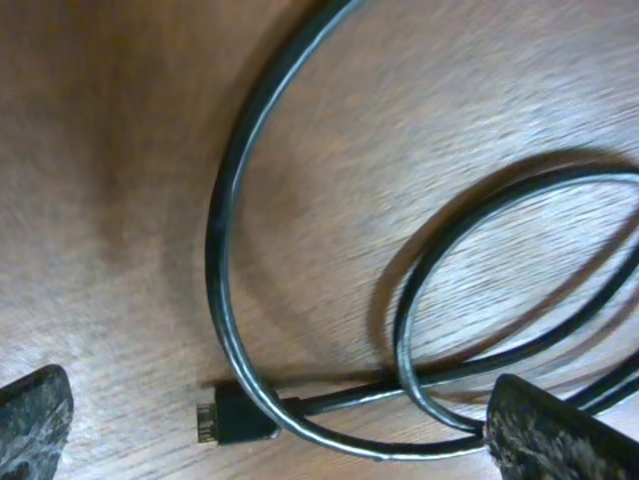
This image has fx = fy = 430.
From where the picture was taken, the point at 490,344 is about 16 cm away.
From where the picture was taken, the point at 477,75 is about 11 cm away.
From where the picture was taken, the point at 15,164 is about 9 cm away.
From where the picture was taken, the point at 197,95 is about 10 cm away.
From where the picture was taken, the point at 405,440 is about 18 cm away.
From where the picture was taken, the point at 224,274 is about 11 cm away.
